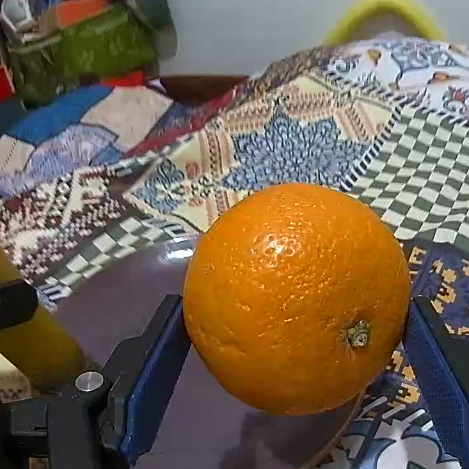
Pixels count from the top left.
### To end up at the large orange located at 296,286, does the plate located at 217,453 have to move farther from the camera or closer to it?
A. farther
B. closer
B

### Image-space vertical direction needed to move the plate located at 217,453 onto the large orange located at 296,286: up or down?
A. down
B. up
B

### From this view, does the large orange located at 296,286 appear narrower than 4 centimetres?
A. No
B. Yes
A

